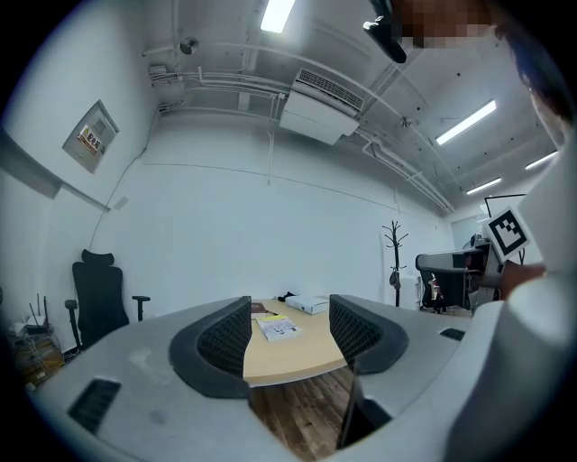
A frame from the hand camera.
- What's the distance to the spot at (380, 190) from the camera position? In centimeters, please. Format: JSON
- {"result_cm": 228.9}
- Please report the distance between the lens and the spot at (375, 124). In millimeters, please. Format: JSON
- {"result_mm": 1818}
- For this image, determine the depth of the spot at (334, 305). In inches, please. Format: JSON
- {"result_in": 3.4}
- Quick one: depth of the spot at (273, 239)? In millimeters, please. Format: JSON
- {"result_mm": 1410}
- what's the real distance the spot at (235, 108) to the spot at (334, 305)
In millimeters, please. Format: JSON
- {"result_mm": 2437}
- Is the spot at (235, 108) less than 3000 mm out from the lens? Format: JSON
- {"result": true}
